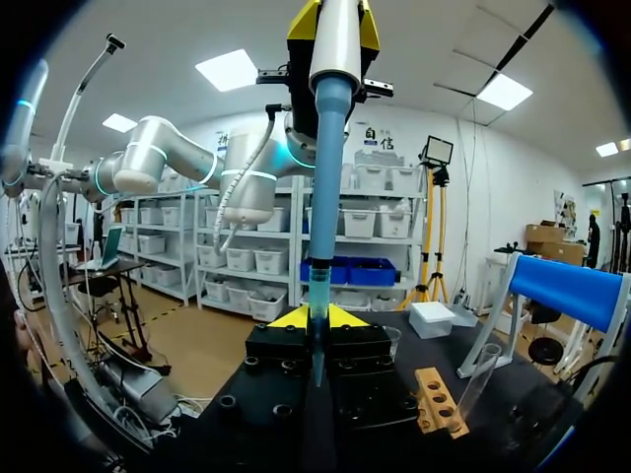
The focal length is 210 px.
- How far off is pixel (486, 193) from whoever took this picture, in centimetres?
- 211.0 centimetres
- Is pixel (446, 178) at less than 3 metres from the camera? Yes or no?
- Yes
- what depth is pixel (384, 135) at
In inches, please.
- 89.4 inches
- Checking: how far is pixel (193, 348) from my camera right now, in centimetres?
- 128.5 centimetres
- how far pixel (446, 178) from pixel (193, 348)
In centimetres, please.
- 272.8 centimetres
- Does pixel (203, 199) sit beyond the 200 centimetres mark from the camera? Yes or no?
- Yes
